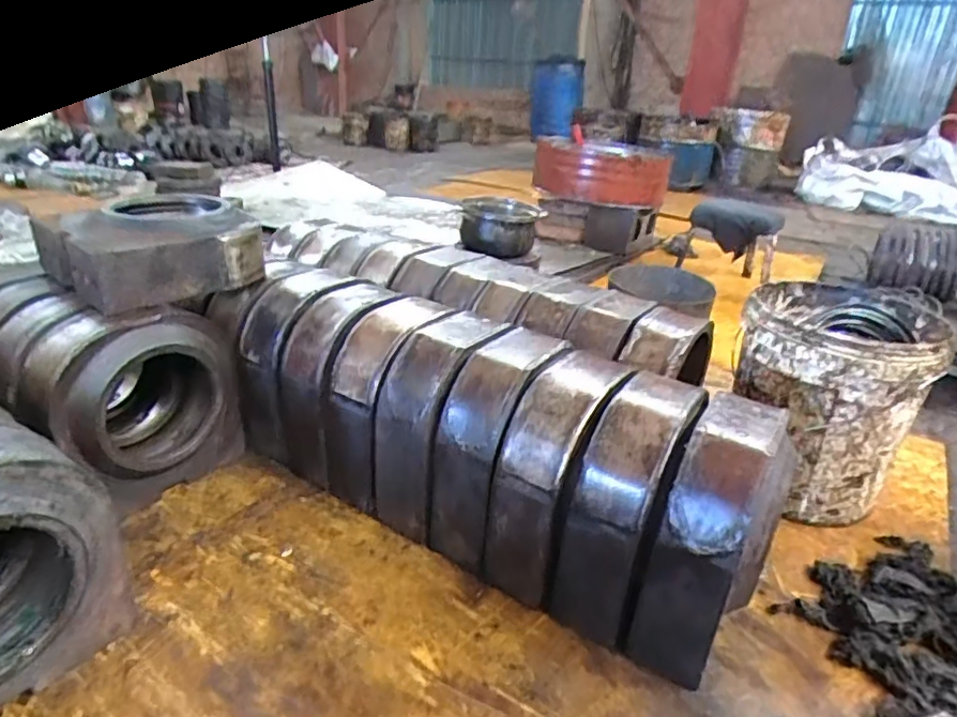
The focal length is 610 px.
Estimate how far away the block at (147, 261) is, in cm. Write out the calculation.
Endpoints: (42, 268), (262, 229)
Actual span: about 37.3 cm
Apparent span = sqrt((262 - 42)^2 + (268 - 229)^2) = 223 px
Depth = focal length * actual span / apparent span = 610 * 37.3 / 223 = 102.0 cm
